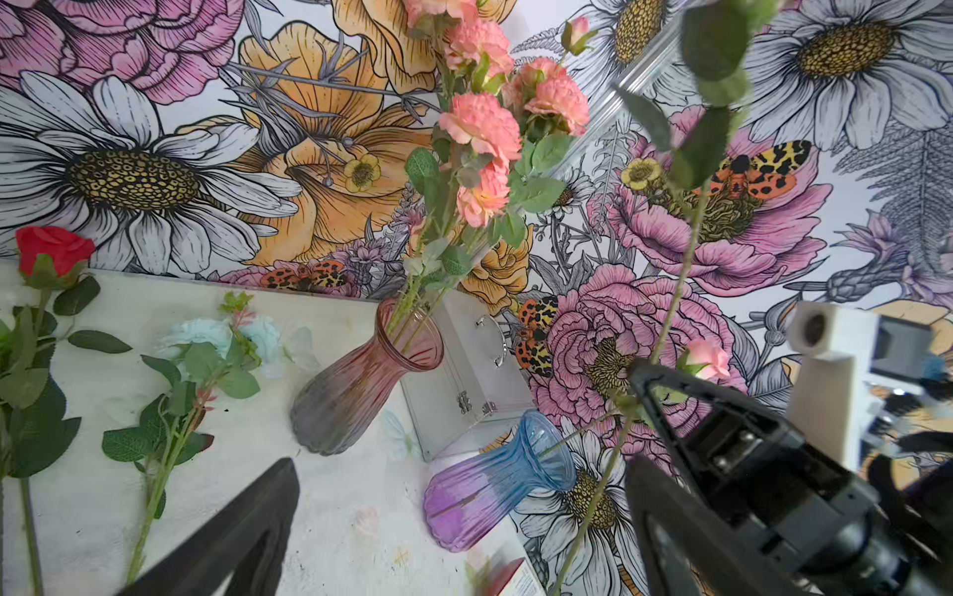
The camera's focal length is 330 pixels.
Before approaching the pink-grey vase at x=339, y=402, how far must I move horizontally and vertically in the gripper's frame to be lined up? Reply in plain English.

The in-plane displacement from the gripper axis to the pink-grey vase at x=339, y=402 amounts to 0.158 meters left and 0.218 meters down.

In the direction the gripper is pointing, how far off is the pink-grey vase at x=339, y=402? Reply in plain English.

The forward distance from the fingertips along the approach axis to the pink-grey vase at x=339, y=402 is 0.250 meters.

